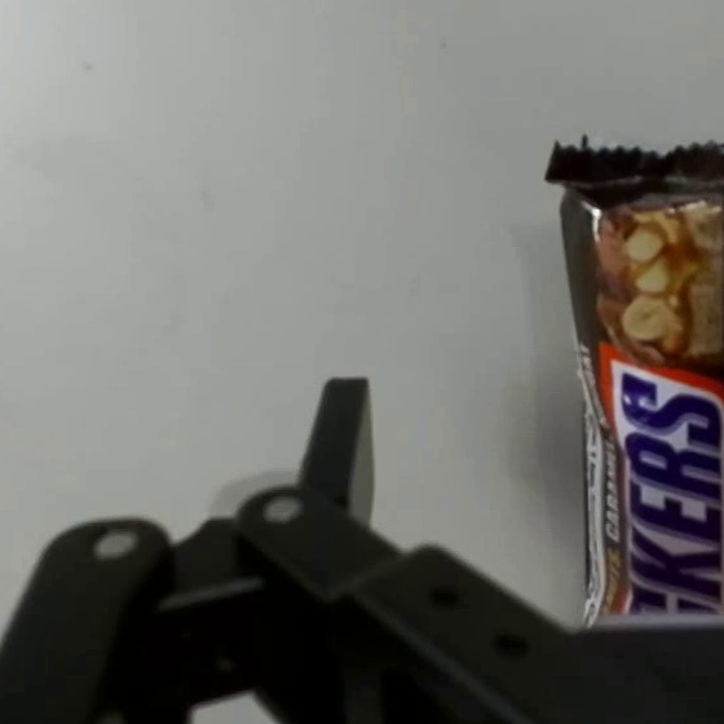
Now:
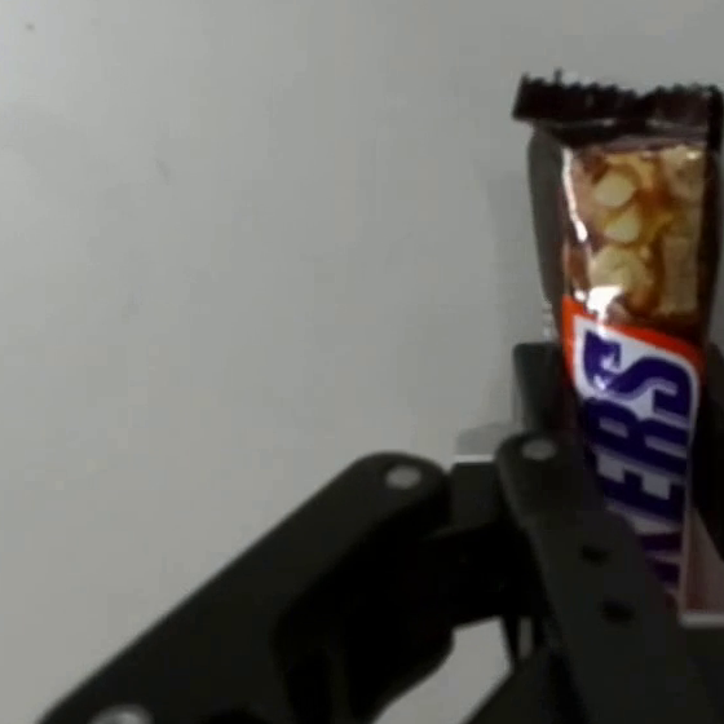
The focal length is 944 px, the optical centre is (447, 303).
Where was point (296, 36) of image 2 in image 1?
[334, 79]
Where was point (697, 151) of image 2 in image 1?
[717, 206]
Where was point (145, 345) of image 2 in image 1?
[185, 362]
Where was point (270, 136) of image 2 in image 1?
[308, 171]
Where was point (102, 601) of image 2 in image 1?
hidden
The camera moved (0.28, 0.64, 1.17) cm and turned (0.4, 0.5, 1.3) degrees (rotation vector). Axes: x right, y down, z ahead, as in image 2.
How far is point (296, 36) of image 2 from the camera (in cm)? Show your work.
Same point in image 1: (334, 79)
Lens distortion: small
Without the rotation = (334, 79) rotated by (-0.4, -0.5, -1.3) degrees = (321, 88)
Disparity in y = 88 − 36 = 52 px
Pixels from centre = 88 − 303 = -215 px
Depth = (focal length × move down − pixels from centre × move ahead) ÷ disparity = (944 × 0.64 − (-215) × 1.17) ÷ 52 = (604.16 − (-251.55)) ÷ 52 = 855.71 ÷ 52 = 16.5 cm
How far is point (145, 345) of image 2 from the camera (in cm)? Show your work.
Same point in image 1: (185, 362)
Lens distortion: small
Without the rotation = (185, 362) rotated by (-0.4, -0.5, -1.3) degrees = (177, 375)
Disparity in x = 177 − 145 = 32 px
Pixels from centre = 177 − 447 = -270 px
Depth = (focal length × move right − pixels from centre × move ahead) ÷ disparity = (944 × 0.28 − (-270) × 1.17) ÷ 32 = (264.32 − (-315.9)) ÷ 32 = 580.22 ÷ 32 = 18.1 cm
